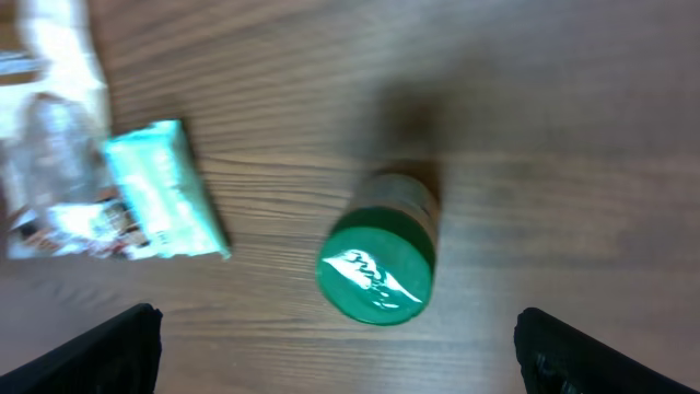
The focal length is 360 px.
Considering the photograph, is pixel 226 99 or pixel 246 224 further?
pixel 246 224

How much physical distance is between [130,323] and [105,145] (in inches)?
10.48

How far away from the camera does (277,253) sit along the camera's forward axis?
0.312m

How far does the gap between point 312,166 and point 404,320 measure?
13.2cm

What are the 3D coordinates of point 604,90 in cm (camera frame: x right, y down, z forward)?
(14.6, -5.9, 19.9)

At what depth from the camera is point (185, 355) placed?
0.415 m

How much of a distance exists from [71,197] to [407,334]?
0.316 m

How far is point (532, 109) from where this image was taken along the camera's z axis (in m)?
0.213

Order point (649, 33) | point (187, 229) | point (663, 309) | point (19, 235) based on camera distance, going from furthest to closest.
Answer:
1. point (19, 235)
2. point (187, 229)
3. point (663, 309)
4. point (649, 33)

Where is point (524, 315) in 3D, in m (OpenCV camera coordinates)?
(0.047, 0.032, 0.094)

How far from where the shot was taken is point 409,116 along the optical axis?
0.235m

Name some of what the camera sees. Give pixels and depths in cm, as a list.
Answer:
- jar (376, 268): 17.7 cm

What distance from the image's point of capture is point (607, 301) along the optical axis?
24.7 centimetres

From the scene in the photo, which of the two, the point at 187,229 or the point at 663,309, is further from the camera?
the point at 187,229

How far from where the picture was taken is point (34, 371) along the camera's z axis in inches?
2.40

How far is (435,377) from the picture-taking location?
0.319m

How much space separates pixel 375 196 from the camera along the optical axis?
8.40 inches

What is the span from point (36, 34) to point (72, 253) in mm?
241
